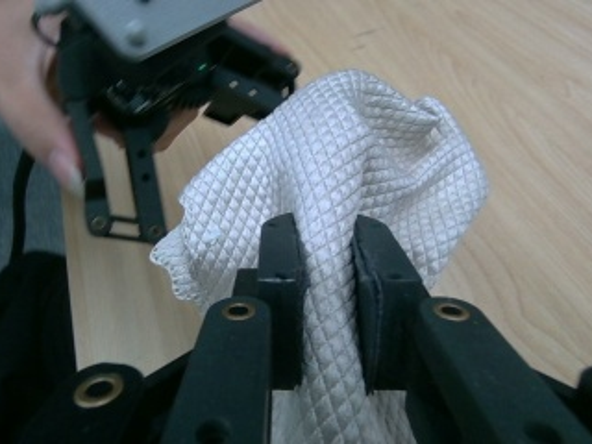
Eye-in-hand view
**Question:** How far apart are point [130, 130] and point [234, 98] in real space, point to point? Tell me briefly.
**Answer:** ~5.0 centimeters

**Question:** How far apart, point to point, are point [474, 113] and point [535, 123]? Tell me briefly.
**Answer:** It comes to 4.6 centimeters.

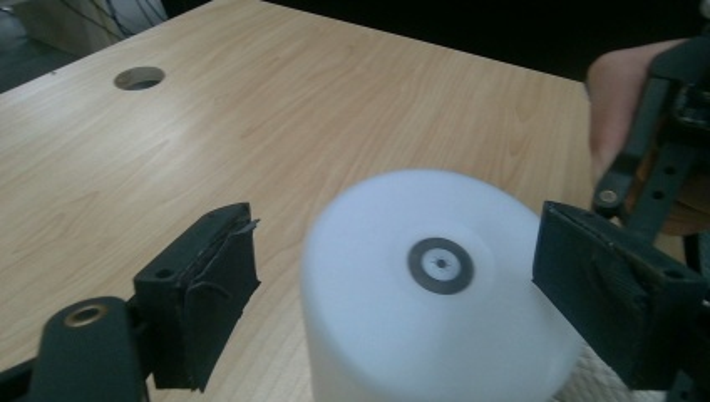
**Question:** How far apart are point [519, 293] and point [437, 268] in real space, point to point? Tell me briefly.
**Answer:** ~2.3 centimeters

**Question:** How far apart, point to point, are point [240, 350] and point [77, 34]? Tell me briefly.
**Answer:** It comes to 166.6 centimeters.

